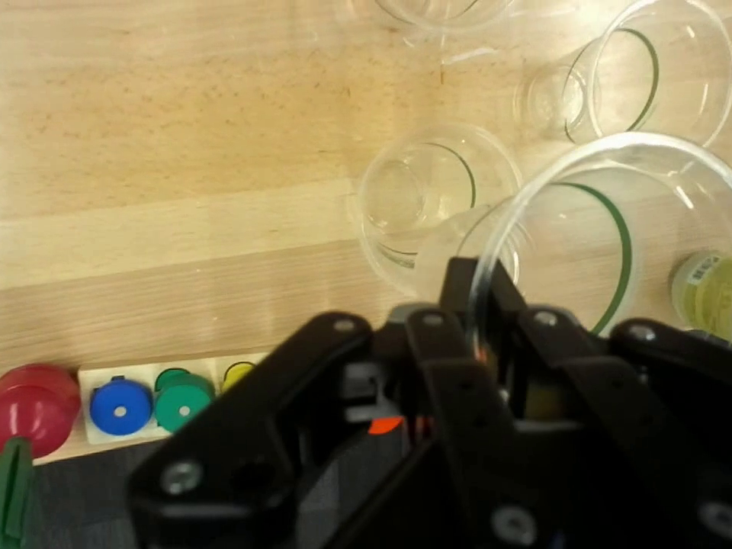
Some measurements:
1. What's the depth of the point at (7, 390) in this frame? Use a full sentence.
The estimated depth of the point at (7, 390) from the camera is 33.7 cm.
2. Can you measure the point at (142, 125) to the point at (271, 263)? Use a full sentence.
As the crow flies, the point at (142, 125) to the point at (271, 263) is 11.9 cm.
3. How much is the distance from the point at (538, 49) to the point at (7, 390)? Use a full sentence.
The direct distance between the point at (538, 49) and the point at (7, 390) works out to 41.1 cm.
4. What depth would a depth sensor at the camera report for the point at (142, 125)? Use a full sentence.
From the lens, the point at (142, 125) is about 35.5 cm away.
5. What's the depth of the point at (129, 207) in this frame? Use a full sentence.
From where the picture was taken, the point at (129, 207) is about 36.4 cm away.
